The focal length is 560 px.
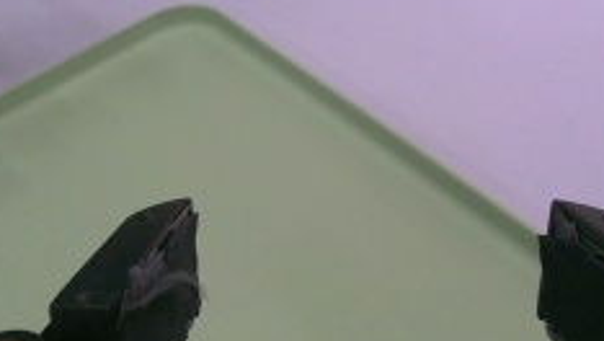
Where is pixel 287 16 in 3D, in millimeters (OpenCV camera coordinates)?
(-9, -104, 388)

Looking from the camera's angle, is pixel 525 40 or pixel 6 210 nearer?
pixel 6 210

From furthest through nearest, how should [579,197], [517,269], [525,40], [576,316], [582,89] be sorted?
1. [525,40]
2. [582,89]
3. [579,197]
4. [517,269]
5. [576,316]

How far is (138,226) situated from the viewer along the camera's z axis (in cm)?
9.0

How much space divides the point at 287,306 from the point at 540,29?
24.5 centimetres

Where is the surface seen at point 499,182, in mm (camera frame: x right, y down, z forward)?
(102, 6, 286)

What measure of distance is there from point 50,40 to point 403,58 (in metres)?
0.237

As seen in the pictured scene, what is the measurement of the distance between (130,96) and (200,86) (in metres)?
0.042

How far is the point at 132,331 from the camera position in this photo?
71mm

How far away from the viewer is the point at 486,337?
232mm

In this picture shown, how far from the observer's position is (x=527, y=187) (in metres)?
0.283

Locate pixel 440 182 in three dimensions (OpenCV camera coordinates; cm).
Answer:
(7.0, 0.6, 28.2)

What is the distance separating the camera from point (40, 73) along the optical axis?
13.75 inches

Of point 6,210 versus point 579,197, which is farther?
point 6,210

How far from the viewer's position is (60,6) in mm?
415

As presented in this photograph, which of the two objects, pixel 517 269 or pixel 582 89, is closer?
pixel 517 269

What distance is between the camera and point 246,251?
0.888ft

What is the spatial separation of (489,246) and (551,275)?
0.175 meters

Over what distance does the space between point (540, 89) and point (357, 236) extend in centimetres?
14.8

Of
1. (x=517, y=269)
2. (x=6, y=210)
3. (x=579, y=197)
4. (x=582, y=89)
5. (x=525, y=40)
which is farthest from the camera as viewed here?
(x=525, y=40)

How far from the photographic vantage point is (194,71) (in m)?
0.356

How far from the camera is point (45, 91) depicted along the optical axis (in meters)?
0.352

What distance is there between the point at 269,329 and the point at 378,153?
11.2 centimetres
